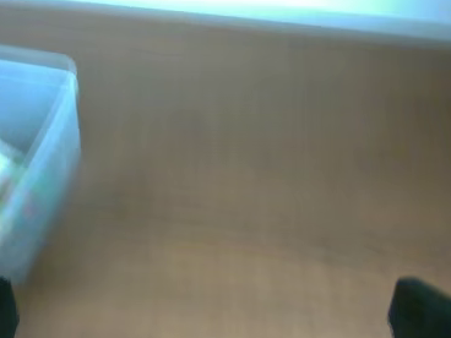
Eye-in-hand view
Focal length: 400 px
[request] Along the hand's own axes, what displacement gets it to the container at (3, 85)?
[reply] 19.8 cm left, 3.2 cm down, 31.4 cm forward
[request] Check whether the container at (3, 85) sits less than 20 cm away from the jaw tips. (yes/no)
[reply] no
